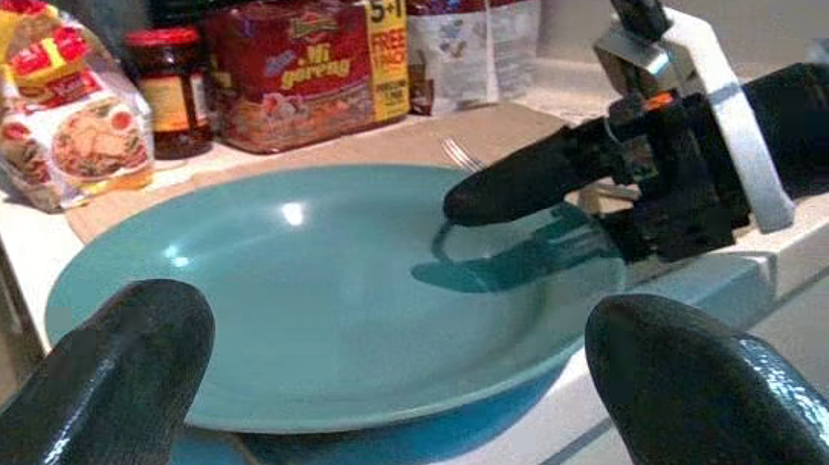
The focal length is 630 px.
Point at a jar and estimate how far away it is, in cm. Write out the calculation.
Pixel: (165, 55)
Endpoints: (160, 30), (193, 155)
Size in pixels = sqrt((193 - 160)^2 + (155 - 30)^2) = 129 px
Real size ≈ 10.3 cm
Distance from the camera = focal length * real size / size in pixels = 630 * 10.3 / 129 = 50.3 cm
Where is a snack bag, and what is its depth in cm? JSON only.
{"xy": [63, 119], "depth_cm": 42.1}
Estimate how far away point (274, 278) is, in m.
0.300
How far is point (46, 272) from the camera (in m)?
0.353
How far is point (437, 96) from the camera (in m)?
0.592
